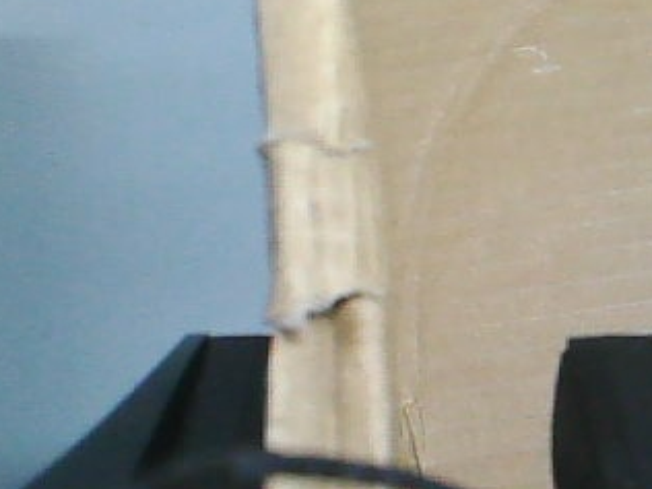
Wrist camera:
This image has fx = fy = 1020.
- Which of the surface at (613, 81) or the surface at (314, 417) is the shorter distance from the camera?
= surface at (314, 417)
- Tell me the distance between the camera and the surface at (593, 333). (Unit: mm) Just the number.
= 261
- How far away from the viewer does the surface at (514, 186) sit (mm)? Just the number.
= 291
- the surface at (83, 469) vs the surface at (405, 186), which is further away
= surface at (405, 186)
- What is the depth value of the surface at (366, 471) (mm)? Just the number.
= 88
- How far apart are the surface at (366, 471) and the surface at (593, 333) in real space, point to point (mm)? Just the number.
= 186
